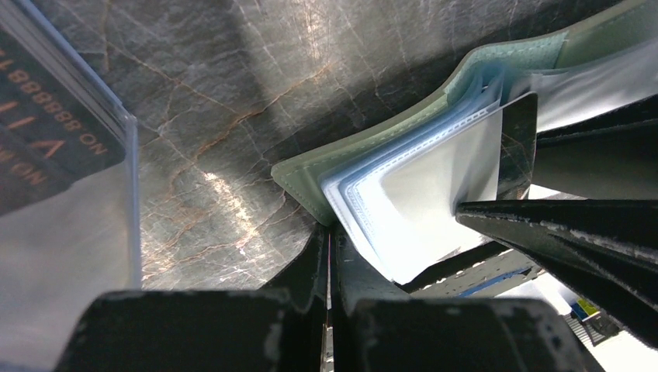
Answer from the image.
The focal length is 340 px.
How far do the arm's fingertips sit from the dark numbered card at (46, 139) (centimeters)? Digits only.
10.4
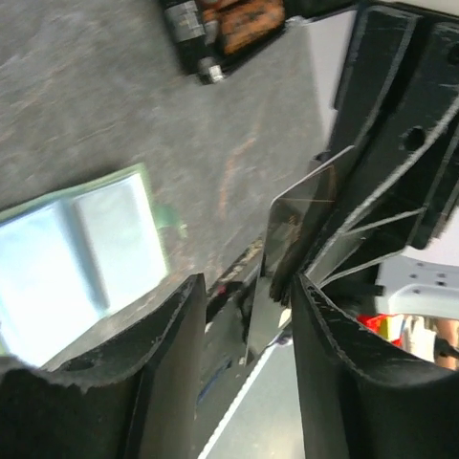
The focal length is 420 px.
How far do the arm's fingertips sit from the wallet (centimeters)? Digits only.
18.9
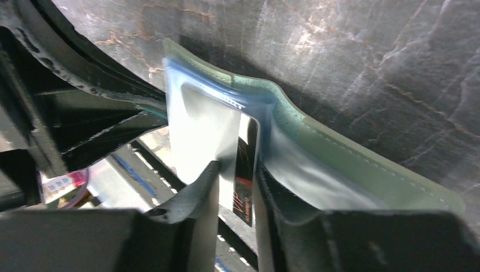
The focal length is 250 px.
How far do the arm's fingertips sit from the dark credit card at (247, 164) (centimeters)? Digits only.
1.5
